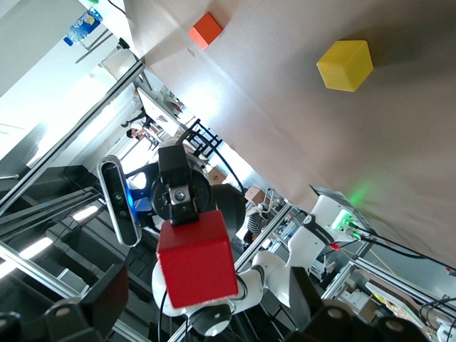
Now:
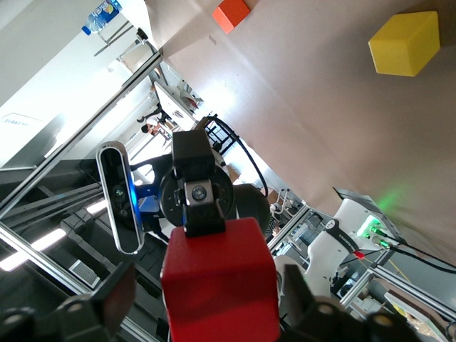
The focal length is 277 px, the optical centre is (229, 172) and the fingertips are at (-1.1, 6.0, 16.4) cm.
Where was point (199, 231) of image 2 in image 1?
[181, 222]
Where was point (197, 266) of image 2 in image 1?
[181, 243]
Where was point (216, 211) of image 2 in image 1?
[193, 207]
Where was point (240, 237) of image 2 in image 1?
[209, 224]
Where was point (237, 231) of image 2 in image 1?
[207, 220]
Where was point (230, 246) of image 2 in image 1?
[202, 230]
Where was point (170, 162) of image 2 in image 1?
[158, 172]
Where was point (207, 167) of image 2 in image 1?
[185, 176]
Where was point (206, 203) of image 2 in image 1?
[185, 202]
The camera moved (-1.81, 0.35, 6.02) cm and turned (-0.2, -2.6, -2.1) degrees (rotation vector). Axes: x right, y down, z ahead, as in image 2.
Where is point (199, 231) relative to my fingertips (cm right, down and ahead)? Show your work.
Same point in image 1: (181, 222)
Lens distortion: small, but there's too little parallax to triangulate reliably
Depth ≈ 18.5 cm
Right of the camera = (x - centre x) × depth / focal length = (199 - 229) × 18.5 / 277 = -2.0 cm
Down from the camera = (y - centre y) × depth / focal length = (231 - 172) × 18.5 / 277 = 3.9 cm
Offset = (right, down, depth) - fingertips = (-2.0, 3.9, 18.5) - (-1.1, 6.0, 16.4) = (-0.9, -2.1, 2.1) cm
Between the fingers? no
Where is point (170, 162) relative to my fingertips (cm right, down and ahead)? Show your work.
Same point in image 1: (158, 172)
Lens distortion: small
Corrected for the turn = (158, 172) rotated by (0.2, 2.6, 2.1) degrees = (171, 169)
Shift in y = 169 - 162 = 7 px, too small to triangulate
Depth ≈ 29.4 cm
Right of the camera = (x - centre x) × depth / focal length = (170 - 229) × 29.4 / 277 = -6.3 cm
Down from the camera = (y - centre y) × depth / focal length = (162 - 172) × 29.4 / 277 = -1.1 cm
Offset = (right, down, depth) - fingertips = (-6.3, -1.1, 29.4) - (-1.1, 6.0, 16.4) = (-5.2, -7.1, 13.0) cm
Between the fingers? no
